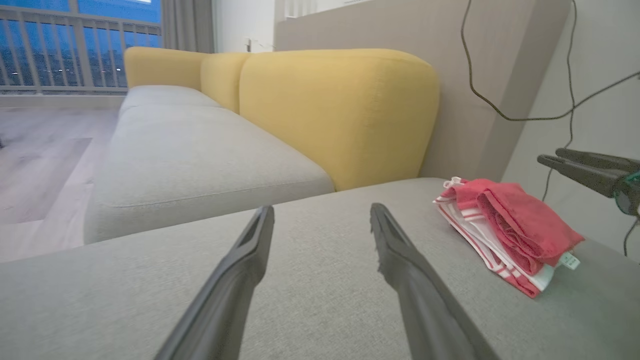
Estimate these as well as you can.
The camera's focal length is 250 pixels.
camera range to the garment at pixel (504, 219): 324 millimeters.
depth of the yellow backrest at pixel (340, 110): 710 millimeters.
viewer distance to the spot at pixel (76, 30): 2428 millimeters.
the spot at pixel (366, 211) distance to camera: 420 millimeters.
